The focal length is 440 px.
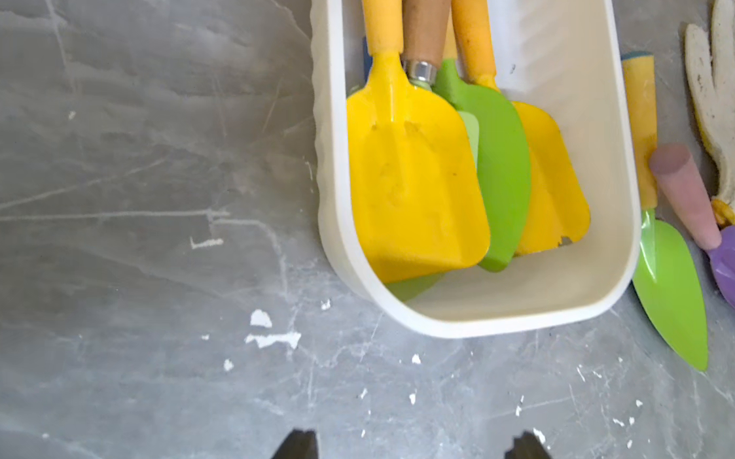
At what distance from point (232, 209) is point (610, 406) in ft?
0.85

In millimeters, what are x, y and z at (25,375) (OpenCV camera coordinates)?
(-122, 49, 171)

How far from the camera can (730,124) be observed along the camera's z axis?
367mm

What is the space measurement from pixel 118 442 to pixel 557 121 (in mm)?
261

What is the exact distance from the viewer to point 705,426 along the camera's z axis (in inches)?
12.36

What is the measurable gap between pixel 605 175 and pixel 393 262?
0.407 feet

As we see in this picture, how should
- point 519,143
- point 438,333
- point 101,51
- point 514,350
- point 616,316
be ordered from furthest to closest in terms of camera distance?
point 616,316 → point 514,350 → point 519,143 → point 101,51 → point 438,333

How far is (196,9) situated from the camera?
8.17 inches

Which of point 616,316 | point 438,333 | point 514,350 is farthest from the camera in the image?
point 616,316

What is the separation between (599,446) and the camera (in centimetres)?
27.2

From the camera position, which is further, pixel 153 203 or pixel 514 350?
pixel 514 350

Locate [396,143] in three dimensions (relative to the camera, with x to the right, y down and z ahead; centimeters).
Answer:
(1.5, -4.0, 21.1)

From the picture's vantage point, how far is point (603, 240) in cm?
21.9

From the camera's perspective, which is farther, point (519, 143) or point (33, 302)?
point (519, 143)

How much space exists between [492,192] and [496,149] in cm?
2.4

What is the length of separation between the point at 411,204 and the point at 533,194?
74 mm

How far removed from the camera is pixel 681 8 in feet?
1.22

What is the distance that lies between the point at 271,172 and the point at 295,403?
0.328 feet

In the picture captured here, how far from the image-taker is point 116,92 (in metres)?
0.19

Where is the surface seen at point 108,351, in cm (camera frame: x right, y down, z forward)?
(-9.9, 4.4, 18.1)

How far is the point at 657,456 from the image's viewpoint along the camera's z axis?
0.957 feet

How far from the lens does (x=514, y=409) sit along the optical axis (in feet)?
0.82

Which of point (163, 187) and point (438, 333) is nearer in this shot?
point (438, 333)
